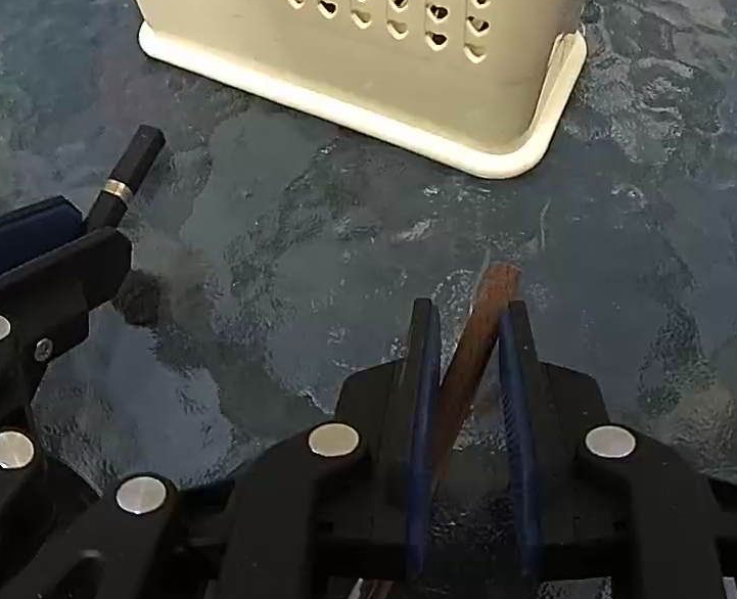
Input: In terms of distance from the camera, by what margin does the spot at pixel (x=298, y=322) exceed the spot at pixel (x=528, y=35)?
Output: about 3.0 cm
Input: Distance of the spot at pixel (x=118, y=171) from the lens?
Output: about 15.6 cm
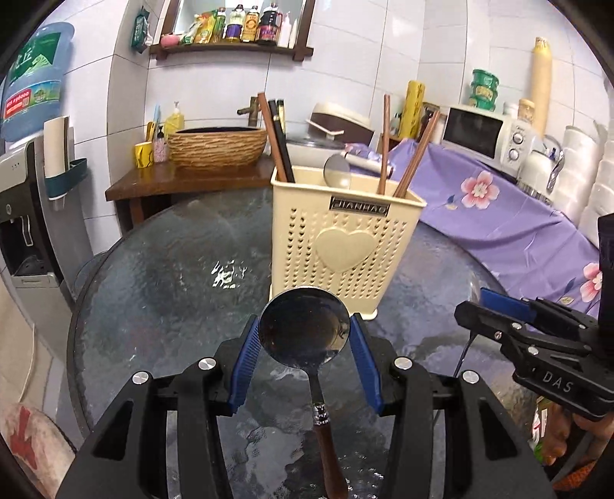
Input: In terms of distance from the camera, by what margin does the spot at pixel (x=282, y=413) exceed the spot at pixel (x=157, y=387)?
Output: about 11.2 cm
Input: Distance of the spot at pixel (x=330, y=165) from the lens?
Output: about 22.4 cm
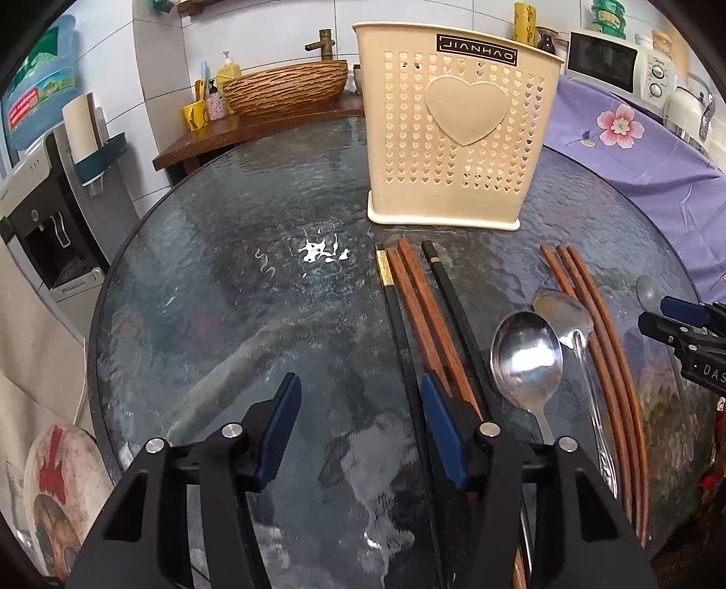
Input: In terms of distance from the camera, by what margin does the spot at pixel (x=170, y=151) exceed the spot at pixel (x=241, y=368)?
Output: about 40.2 cm
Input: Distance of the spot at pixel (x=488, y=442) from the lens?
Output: about 6.9 cm
